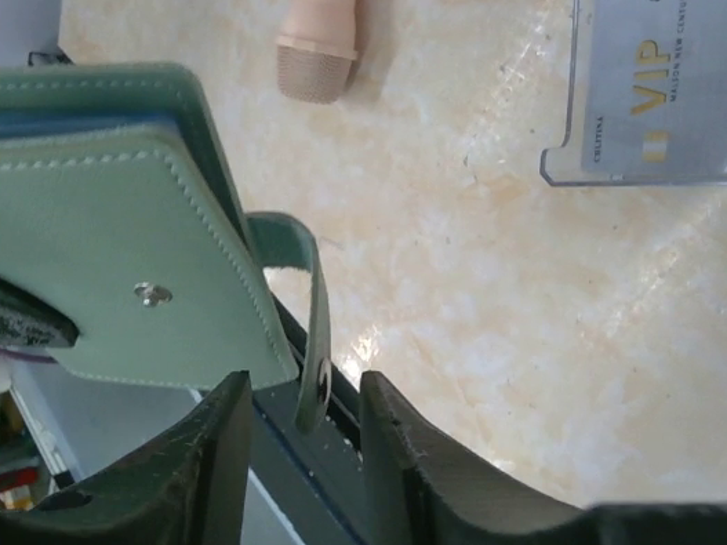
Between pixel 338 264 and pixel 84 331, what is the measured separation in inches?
10.48

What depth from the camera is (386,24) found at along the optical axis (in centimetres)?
35.7

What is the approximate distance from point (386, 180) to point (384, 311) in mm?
84

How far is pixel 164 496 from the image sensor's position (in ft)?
0.233

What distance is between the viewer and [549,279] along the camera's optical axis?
31.5cm

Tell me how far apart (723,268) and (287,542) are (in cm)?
39.8

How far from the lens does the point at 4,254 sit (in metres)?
0.128

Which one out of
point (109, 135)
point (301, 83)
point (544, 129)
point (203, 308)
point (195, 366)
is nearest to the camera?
point (109, 135)

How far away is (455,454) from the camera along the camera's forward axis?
9.3cm

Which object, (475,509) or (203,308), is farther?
(203,308)

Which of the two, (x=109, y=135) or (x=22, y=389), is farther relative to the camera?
(x=22, y=389)

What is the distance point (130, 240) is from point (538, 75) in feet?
0.800

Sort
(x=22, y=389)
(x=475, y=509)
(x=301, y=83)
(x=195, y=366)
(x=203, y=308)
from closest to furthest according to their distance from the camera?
1. (x=475, y=509)
2. (x=203, y=308)
3. (x=195, y=366)
4. (x=301, y=83)
5. (x=22, y=389)

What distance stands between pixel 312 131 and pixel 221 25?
5.03 inches

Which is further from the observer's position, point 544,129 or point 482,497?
point 544,129

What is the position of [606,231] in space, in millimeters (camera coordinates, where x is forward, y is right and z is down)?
(292, 114, -19)

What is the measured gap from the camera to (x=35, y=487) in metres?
3.587

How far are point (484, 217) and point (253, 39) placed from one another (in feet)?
0.746

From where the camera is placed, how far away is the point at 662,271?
27.8 centimetres

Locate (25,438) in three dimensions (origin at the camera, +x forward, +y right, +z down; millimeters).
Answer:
(3533, -2116, 1035)

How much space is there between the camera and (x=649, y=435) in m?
0.292

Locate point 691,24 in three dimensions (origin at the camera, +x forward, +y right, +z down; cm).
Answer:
(22.6, 11.8, -8.9)

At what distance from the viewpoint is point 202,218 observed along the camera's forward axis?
111 mm
